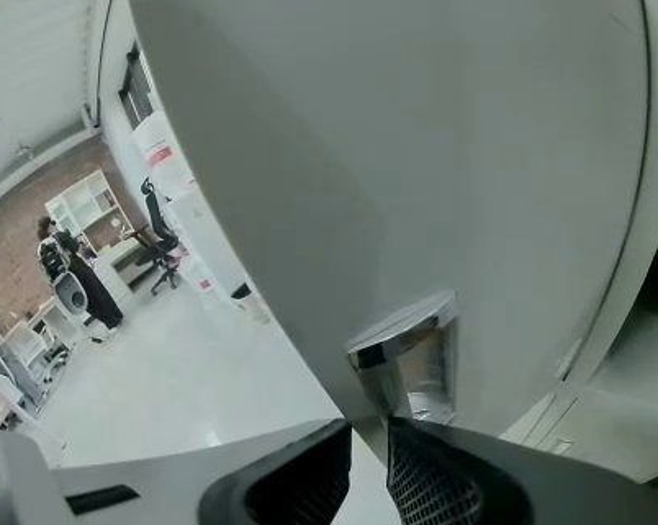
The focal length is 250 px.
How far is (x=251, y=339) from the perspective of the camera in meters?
1.432

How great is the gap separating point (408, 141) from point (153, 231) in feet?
11.969

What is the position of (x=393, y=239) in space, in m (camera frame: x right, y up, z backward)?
(0.024, 0.009, -0.092)

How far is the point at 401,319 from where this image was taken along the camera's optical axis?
96 mm

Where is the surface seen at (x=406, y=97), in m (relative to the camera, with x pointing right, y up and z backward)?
(0.026, 0.061, -0.080)

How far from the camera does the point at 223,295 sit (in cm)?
169.2

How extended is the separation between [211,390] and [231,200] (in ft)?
4.875

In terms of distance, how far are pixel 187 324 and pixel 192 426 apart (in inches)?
38.80

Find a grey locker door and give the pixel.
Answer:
(392, 130)

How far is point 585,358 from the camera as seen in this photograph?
0.607 ft

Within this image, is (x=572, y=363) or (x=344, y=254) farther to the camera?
(x=572, y=363)

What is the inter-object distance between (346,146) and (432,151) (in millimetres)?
36

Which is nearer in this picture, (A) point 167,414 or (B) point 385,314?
(B) point 385,314

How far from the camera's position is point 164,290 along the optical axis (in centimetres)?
278.5

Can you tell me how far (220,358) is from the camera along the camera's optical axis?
139.7 cm

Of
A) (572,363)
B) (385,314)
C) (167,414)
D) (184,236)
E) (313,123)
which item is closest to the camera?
(313,123)

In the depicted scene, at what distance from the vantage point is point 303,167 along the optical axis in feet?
0.252

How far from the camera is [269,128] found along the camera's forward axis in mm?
71
